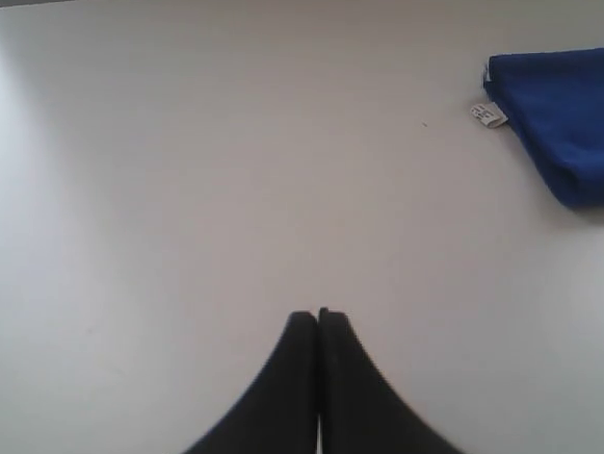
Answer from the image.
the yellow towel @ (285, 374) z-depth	Yellow towel not found
depth of the point at (11, 49)	20 in
